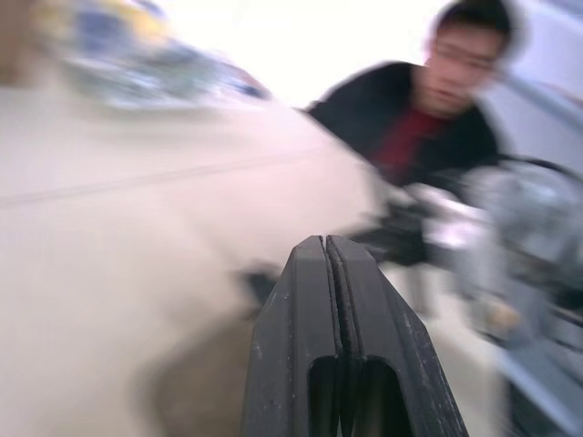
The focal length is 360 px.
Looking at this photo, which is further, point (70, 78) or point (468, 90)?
point (468, 90)

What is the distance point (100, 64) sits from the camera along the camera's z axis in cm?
38.8

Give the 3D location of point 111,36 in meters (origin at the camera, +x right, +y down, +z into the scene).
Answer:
(-0.198, -0.202, 0.390)

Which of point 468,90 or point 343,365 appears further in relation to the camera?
point 468,90

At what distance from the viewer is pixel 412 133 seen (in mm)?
867

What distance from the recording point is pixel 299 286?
0.232 ft

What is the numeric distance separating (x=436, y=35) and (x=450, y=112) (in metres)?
0.18

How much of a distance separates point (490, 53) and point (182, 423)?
935 mm

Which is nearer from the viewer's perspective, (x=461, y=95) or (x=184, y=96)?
(x=184, y=96)

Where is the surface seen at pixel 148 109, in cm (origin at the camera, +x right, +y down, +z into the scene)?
(-16.4, -12.7, 41.2)

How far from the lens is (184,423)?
0.18 metres

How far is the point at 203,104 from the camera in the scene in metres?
0.47

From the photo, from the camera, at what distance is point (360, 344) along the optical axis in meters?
0.06

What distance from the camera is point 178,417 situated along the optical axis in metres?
0.18

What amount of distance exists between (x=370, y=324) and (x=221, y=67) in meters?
0.48

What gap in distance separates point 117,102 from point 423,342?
413 millimetres

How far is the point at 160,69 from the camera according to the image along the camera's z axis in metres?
0.42

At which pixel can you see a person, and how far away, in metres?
[428,99], 0.848 metres
